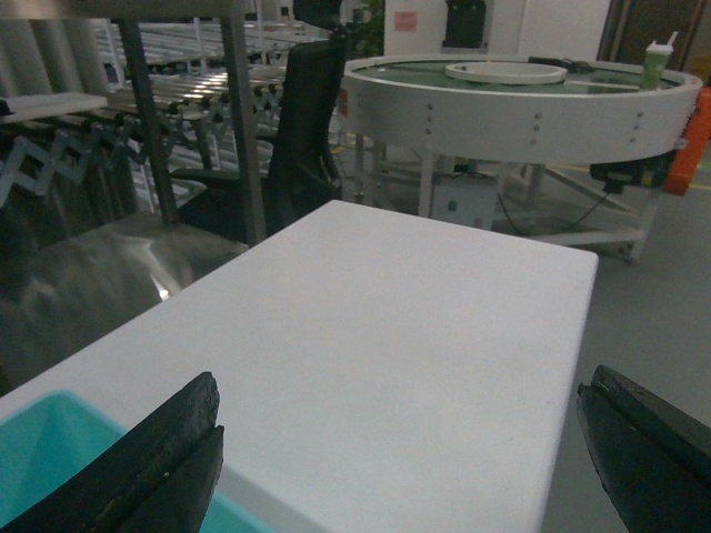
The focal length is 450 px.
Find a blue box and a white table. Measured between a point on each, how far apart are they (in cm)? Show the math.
Blue box: at (46, 444), depth ≈ 30.7 cm
White table: at (400, 311), depth ≈ 57.5 cm
Offset across the image ≈ 27.3 cm
Depth offset = 57.5 − 30.7 = 26.8 cm
Total distance = √(offset across the image² + depth offset²) = √(27.3² + 26.8²) = 38.3 cm
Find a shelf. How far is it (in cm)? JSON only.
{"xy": [242, 123], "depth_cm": 106.7}
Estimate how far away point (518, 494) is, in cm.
35.4
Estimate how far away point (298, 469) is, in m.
0.371
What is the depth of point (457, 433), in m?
0.405
